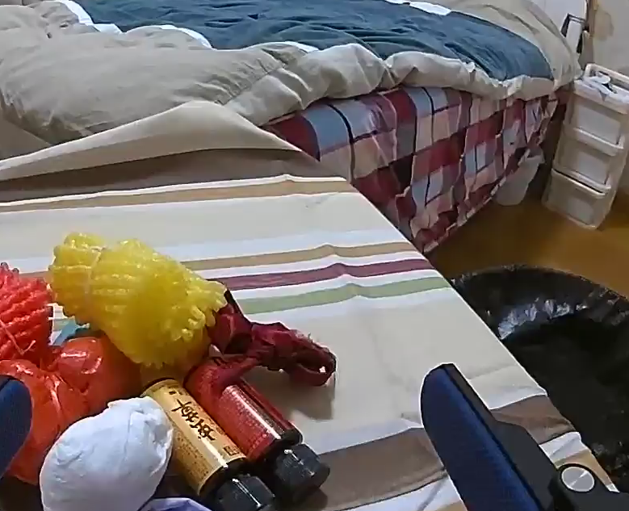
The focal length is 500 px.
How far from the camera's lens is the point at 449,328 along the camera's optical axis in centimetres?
26.8

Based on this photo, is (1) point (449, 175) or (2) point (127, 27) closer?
(2) point (127, 27)

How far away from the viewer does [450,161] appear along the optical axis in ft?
3.189

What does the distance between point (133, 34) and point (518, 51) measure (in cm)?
100.1

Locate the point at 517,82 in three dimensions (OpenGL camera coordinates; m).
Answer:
(0.513, 0.408, -1.092)

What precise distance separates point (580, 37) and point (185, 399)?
2.130m

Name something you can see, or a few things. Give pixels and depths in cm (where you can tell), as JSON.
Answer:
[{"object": "white wad", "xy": [105, 471], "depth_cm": 13.3}, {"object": "black-lined bin", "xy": [581, 358], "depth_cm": 44.4}, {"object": "yellow foam net", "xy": [137, 298]}]

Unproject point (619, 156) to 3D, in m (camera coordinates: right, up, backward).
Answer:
(1.189, 0.355, -1.611)

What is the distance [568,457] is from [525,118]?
1363 millimetres

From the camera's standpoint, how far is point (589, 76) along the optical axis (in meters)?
1.669

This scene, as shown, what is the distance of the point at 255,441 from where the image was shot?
0.578 feet

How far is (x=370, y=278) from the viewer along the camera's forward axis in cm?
29.9

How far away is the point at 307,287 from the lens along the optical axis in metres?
0.285

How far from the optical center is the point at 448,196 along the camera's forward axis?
1026 millimetres

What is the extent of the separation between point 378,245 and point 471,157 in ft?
2.733

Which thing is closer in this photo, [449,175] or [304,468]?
[304,468]

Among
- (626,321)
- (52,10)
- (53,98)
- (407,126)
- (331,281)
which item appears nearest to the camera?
(331,281)

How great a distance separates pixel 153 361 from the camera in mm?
190
